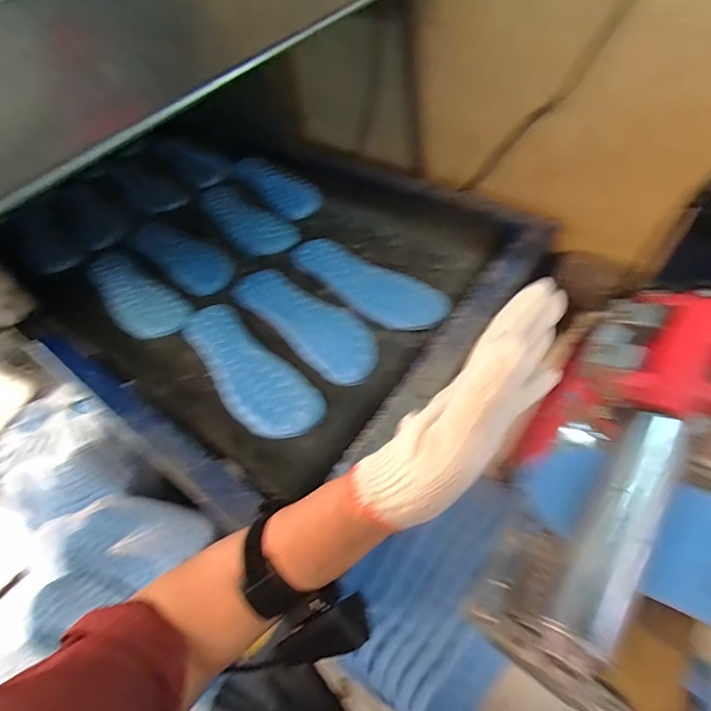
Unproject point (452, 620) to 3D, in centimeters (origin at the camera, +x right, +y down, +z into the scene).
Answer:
(9.4, 25.6, 40.9)

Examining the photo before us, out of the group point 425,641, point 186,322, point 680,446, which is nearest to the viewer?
point 680,446

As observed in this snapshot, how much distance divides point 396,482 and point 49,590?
758mm

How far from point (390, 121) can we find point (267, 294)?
1.240ft

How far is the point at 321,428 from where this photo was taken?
489 millimetres

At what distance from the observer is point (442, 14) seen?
0.541 meters

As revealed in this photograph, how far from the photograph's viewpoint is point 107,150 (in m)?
0.312

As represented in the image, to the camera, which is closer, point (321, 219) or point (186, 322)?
point (186, 322)

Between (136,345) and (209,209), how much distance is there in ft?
0.873

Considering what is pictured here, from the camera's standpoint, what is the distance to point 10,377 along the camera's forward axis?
1.038m

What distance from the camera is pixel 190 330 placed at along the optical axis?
587 millimetres

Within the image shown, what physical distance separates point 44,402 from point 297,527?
3.038ft

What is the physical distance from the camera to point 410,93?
26.00 inches

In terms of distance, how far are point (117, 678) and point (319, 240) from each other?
563mm

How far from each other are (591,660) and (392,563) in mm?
267

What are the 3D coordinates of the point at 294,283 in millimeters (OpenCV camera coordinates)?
(-90, -105, 620)

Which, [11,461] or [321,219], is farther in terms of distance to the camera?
[11,461]

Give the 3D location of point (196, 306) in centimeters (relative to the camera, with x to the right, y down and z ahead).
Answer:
(-23.3, -7.1, 61.7)

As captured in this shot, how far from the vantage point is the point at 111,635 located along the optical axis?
0.276 metres

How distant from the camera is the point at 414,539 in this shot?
46.9cm

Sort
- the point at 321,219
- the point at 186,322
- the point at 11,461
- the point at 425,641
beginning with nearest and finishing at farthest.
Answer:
the point at 425,641 → the point at 186,322 → the point at 321,219 → the point at 11,461

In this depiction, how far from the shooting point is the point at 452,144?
687 millimetres

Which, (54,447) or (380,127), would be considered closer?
(380,127)
